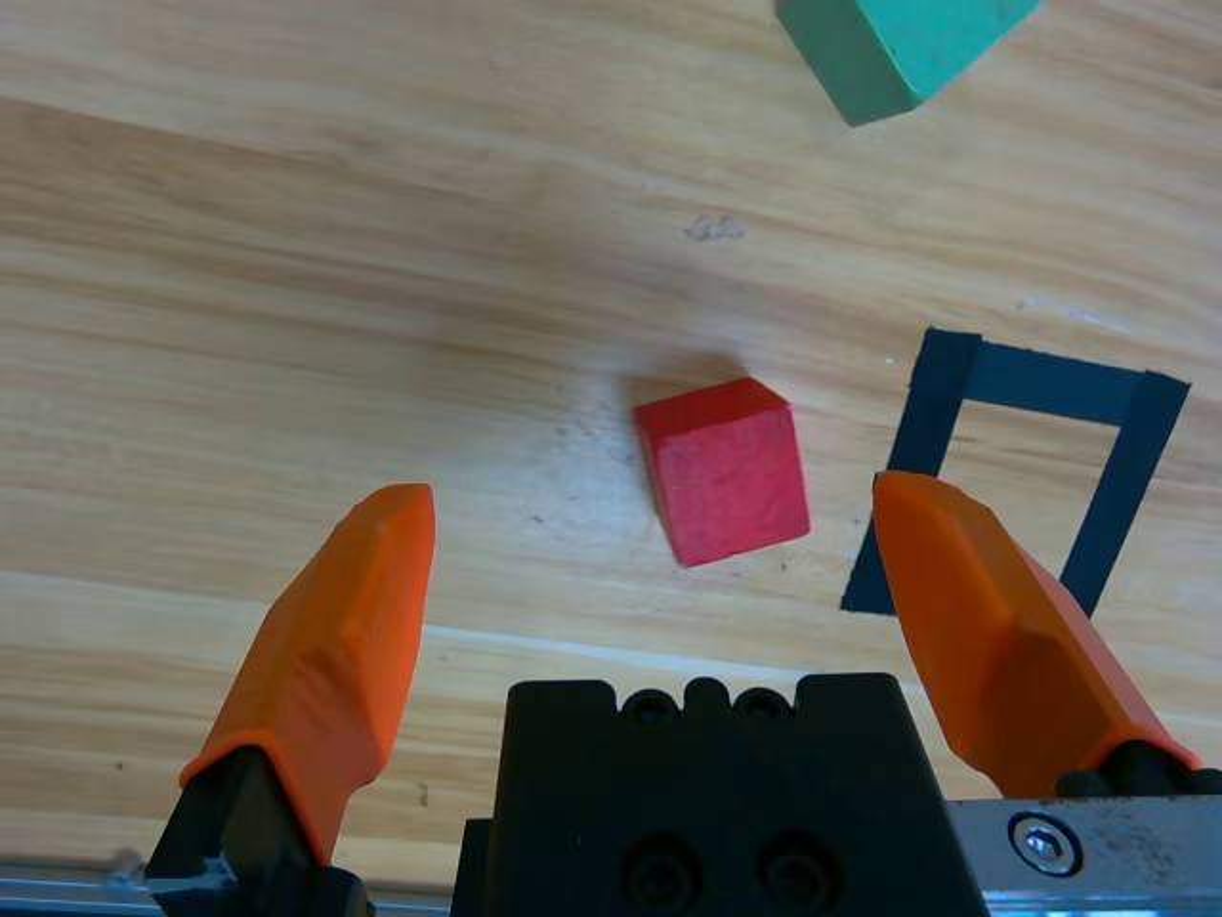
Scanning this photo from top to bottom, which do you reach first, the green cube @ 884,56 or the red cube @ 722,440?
The green cube
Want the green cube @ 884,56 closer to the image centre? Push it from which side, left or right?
Right
